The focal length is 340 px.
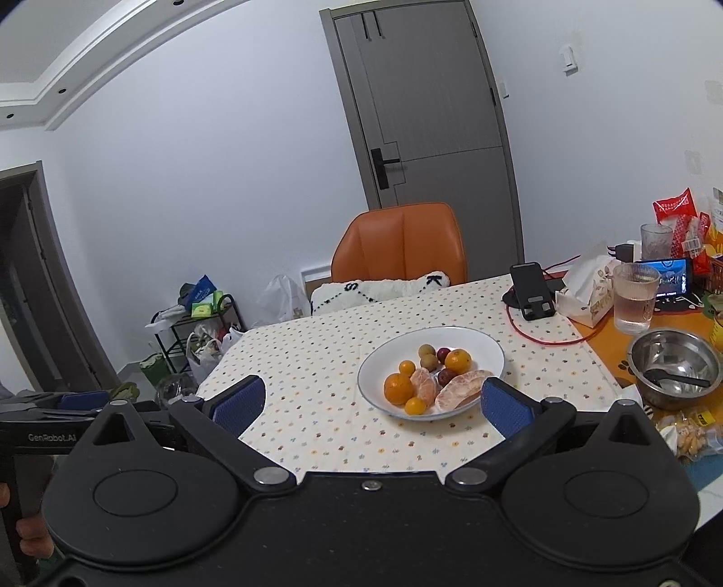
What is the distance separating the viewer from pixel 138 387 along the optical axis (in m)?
2.140

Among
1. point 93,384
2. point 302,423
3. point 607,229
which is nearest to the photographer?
point 302,423

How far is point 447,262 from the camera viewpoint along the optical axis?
0.961 metres

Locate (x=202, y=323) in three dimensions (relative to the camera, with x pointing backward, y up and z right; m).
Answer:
(-1.968, -0.162, -1.087)

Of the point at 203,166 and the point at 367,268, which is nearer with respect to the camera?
the point at 367,268

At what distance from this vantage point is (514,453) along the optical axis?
0.206 ft

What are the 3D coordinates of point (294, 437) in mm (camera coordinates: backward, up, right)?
(-432, -195, -108)

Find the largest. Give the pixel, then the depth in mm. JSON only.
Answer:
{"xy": [399, 389], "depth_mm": 429}

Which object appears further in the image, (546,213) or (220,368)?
(546,213)

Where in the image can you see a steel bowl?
[673, 368]

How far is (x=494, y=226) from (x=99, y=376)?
11.026 ft

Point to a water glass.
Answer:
[635,298]

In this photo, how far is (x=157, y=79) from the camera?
1558 mm

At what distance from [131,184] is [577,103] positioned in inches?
103.07

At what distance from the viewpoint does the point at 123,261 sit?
2.040 m

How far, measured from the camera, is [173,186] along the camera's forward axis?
6.081 feet

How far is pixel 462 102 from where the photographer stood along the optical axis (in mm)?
1653

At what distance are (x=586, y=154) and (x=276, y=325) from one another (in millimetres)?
1225

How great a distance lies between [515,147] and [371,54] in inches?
38.59

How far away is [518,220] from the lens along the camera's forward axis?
1891 mm
